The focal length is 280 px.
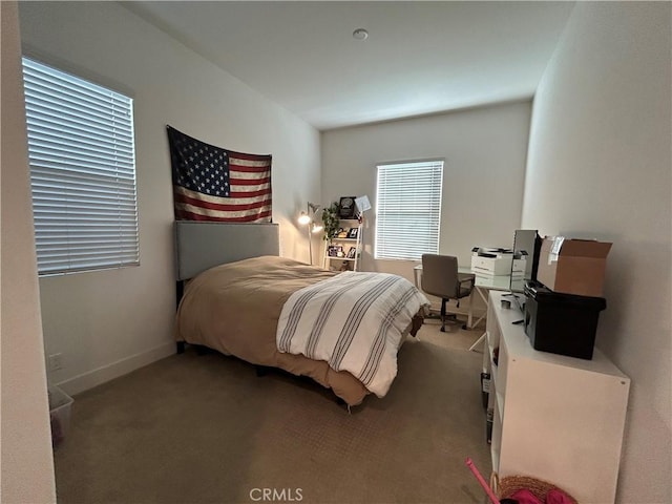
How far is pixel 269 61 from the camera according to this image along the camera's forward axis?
2.75m

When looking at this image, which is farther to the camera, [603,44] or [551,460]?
[603,44]

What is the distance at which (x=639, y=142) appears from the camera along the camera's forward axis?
1040 mm

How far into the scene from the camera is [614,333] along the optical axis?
1.13m

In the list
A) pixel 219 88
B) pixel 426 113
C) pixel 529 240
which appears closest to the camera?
pixel 529 240

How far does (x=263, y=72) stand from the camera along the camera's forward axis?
2975 mm

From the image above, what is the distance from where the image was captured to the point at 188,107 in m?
2.66

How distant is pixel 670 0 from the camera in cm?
92

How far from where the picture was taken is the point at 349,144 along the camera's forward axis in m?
4.61

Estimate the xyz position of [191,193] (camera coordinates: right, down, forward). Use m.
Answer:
(-1.42, -0.57, 2.73)

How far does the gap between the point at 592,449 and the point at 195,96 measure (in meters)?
3.66

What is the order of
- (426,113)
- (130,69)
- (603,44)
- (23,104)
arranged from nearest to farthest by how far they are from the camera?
(23,104)
(603,44)
(130,69)
(426,113)

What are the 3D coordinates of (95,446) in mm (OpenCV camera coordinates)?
(-1348, 1090, 1550)

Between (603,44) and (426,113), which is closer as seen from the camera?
(603,44)

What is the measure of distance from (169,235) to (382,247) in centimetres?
303

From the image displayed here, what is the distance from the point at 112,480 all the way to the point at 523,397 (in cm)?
193

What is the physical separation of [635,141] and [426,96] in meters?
2.75

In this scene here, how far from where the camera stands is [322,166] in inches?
191

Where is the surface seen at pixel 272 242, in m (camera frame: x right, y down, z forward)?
(-0.84, -0.13, 3.65)

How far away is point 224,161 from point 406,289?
2.37 m

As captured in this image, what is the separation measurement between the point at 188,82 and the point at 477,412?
145 inches

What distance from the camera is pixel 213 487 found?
1.33 metres

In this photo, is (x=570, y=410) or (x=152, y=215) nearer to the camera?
(x=570, y=410)
